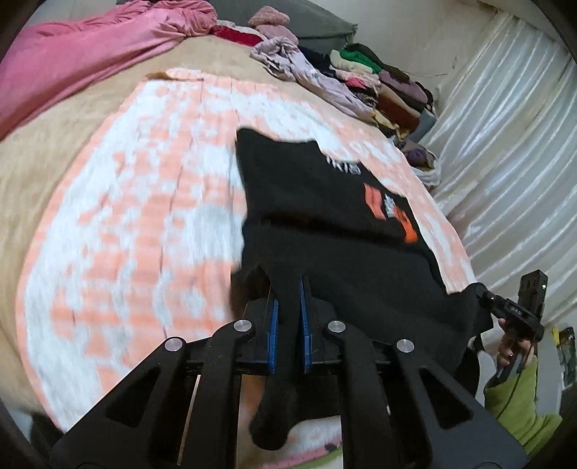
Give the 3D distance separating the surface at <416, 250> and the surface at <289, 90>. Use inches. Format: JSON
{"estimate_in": 26.1}
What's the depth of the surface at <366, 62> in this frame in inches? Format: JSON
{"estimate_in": 53.8}
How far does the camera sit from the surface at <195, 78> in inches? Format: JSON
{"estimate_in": 16.6}
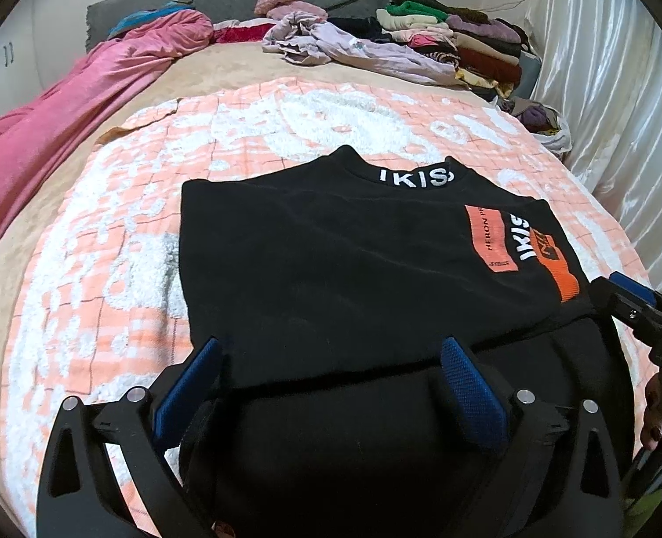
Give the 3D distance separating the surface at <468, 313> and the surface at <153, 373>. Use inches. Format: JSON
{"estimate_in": 7.7}
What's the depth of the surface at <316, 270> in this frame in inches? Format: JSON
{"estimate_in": 6.3}
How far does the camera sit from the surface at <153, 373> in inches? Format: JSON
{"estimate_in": 5.0}
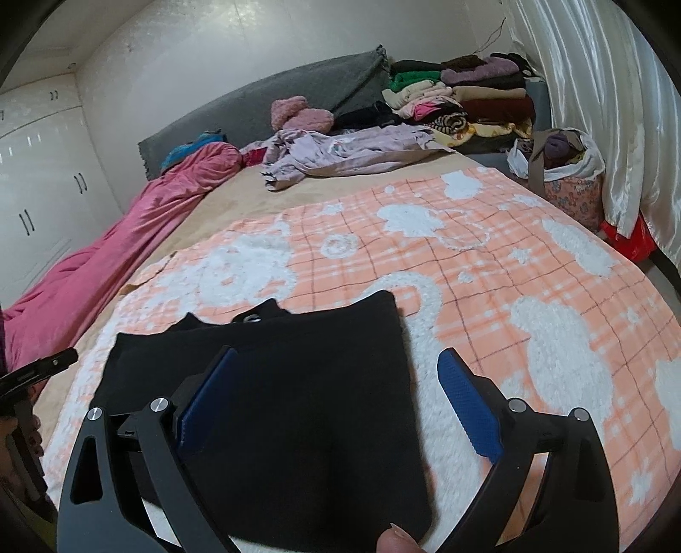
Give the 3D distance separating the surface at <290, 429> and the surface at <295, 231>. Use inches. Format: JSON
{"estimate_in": 14.6}
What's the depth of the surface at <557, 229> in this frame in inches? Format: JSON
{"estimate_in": 11.2}
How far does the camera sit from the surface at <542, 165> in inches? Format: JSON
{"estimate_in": 34.6}
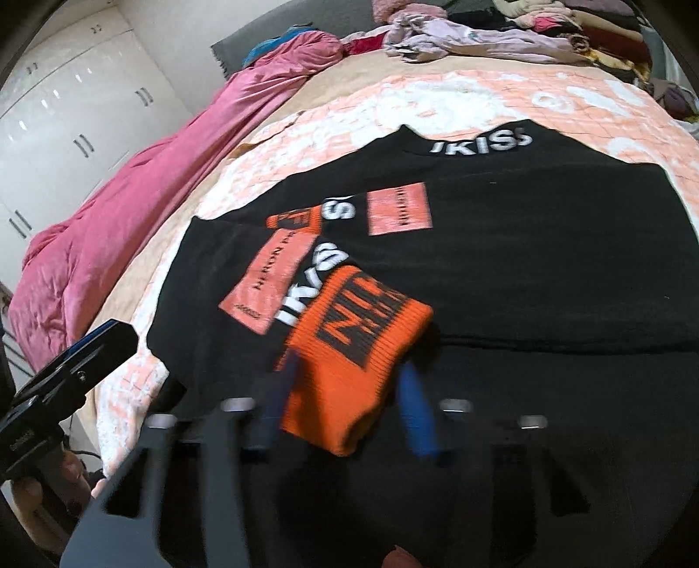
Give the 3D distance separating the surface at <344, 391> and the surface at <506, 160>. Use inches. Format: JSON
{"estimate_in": 7.8}
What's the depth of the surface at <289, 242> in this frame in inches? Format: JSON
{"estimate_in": 6.6}
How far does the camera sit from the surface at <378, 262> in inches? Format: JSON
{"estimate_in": 6.2}
